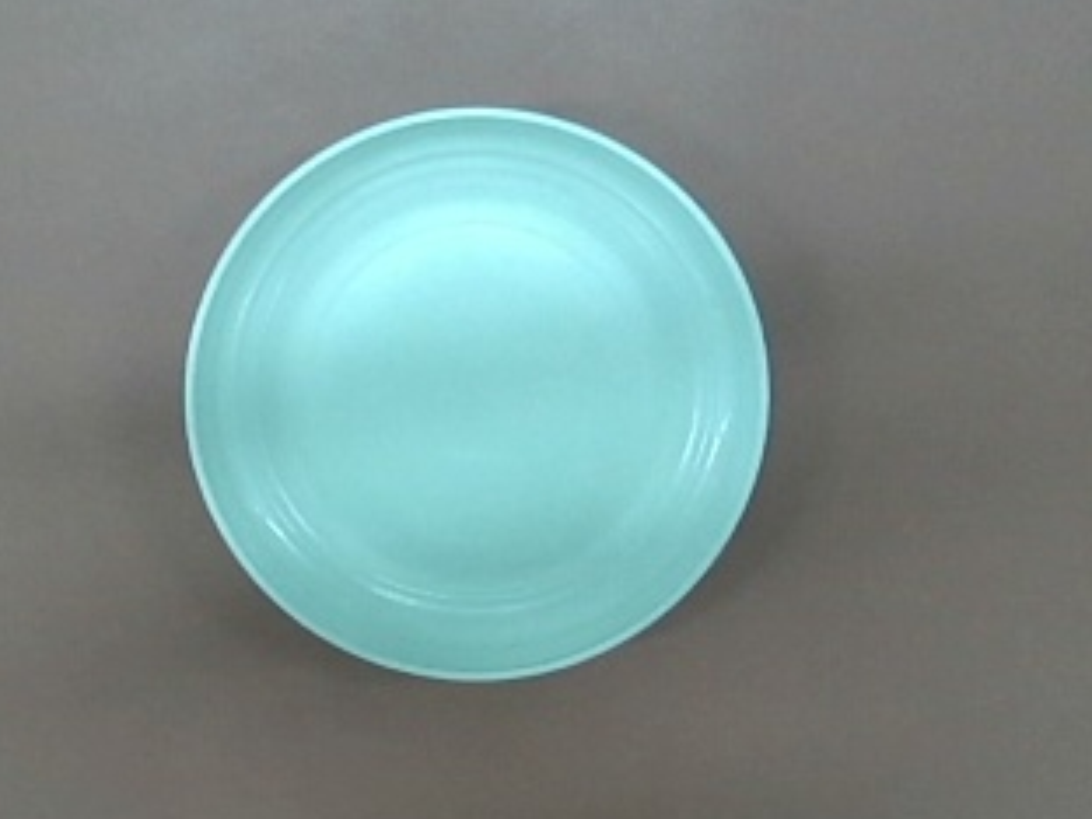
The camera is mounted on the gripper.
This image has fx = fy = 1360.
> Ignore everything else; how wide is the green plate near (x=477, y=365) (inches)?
Best guess: 7.7 inches.
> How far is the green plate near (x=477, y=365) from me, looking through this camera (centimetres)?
47.7 centimetres.
